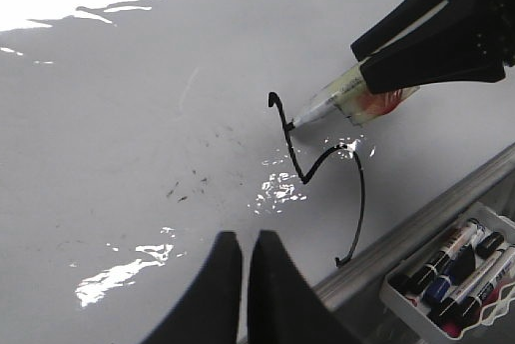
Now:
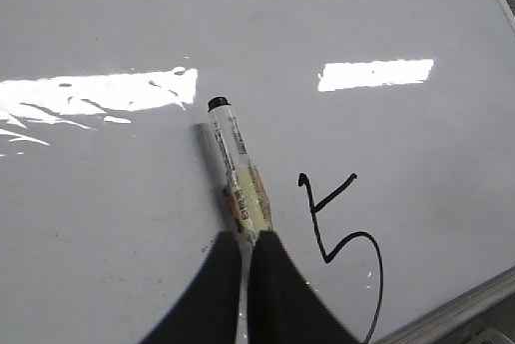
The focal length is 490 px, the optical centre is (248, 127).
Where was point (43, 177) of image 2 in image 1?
out of view
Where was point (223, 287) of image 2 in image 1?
on the gripper
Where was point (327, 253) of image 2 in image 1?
[305, 173]
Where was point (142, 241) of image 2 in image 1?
[97, 197]
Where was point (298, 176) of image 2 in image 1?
[268, 96]
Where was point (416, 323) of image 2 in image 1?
[401, 227]
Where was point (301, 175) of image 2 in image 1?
[271, 94]
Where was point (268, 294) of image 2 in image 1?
on the gripper
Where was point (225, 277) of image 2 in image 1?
on the gripper
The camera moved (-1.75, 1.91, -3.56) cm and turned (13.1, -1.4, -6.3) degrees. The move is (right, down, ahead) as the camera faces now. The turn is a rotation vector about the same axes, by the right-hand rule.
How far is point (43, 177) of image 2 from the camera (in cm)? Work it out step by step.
Same point in image 1: out of view, so can't triangulate
Depth by eye ~ 25.5 cm
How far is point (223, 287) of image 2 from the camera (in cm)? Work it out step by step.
Same point in image 1: it moves with the camera, so can't triangulate
Depth by eye ~ 8.6 cm
